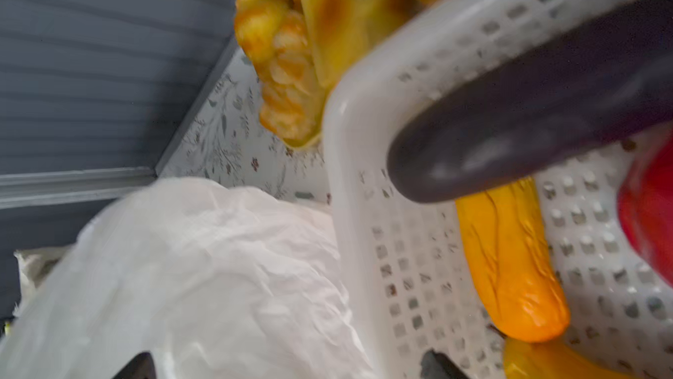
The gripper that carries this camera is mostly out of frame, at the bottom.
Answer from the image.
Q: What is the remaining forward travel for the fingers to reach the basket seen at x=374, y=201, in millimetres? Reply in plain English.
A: Moving straight along its axis, the tool tip reaches the level of the basket seen at x=374, y=201 after 111 mm.
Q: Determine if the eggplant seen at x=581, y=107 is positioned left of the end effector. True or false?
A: False.
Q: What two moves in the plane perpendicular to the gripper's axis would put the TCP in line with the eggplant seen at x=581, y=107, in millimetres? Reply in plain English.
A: In gripper coordinates, pointing the fingers straight at the eggplant seen at x=581, y=107 calls for a shift of 115 mm to the right and 53 mm up.
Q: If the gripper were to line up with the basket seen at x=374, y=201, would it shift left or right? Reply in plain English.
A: Relative to the end effector, the basket seen at x=374, y=201 falls on the right.
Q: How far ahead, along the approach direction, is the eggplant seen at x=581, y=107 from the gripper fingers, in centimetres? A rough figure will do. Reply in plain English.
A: The approach depth from the fingertips to the eggplant seen at x=581, y=107 is about 7 cm.
